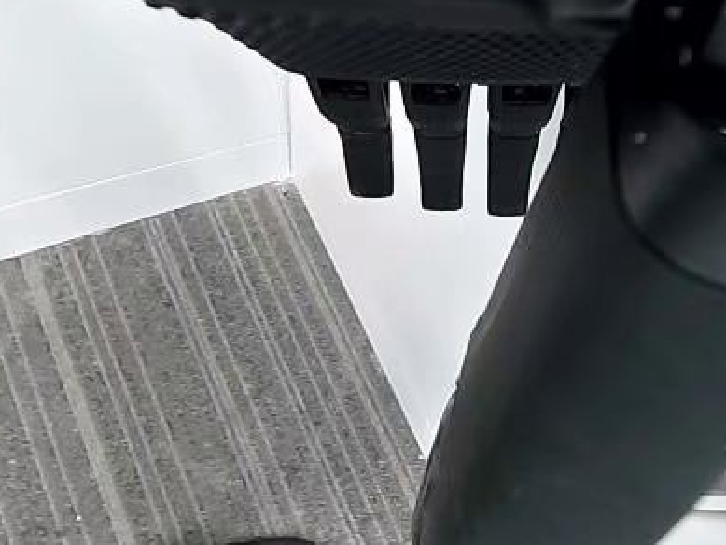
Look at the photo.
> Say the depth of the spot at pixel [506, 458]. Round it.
3 in
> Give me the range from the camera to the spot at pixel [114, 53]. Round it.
18 in
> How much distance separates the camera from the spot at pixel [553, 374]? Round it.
2 in
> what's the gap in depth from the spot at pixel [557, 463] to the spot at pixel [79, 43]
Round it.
14 in
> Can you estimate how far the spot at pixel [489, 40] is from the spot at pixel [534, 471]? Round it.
2 in
